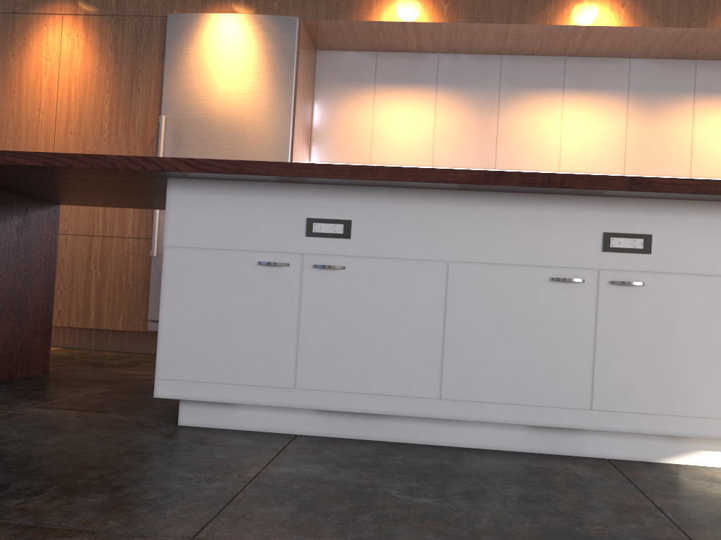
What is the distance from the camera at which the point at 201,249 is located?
226cm

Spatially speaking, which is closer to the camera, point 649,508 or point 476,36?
point 649,508

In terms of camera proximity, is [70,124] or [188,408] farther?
[70,124]

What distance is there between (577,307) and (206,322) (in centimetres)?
131

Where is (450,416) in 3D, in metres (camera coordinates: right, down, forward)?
(0.22, 0.46, 2.18)

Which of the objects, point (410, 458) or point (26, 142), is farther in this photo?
point (26, 142)

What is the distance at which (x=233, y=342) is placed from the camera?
2.24 meters

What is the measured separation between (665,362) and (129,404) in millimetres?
2116

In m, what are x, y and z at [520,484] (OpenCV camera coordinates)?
(0.39, 0.59, 1.81)

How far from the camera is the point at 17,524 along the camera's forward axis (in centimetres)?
132

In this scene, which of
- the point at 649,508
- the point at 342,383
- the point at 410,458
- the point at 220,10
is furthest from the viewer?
the point at 220,10

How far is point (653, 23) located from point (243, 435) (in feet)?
12.5

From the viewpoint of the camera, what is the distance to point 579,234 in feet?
7.06

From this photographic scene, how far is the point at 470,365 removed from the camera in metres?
2.17

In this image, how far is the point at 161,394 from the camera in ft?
7.42

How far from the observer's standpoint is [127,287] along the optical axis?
4473 millimetres

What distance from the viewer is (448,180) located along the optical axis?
2073 millimetres

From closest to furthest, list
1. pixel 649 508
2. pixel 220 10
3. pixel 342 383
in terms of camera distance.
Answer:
pixel 649 508
pixel 342 383
pixel 220 10

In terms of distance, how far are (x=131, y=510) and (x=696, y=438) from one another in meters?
1.81

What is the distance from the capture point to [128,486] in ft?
5.26

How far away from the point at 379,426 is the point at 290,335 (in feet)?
1.52

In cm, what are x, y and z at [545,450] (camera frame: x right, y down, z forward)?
(56, 59, 220)

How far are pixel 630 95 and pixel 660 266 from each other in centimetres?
310
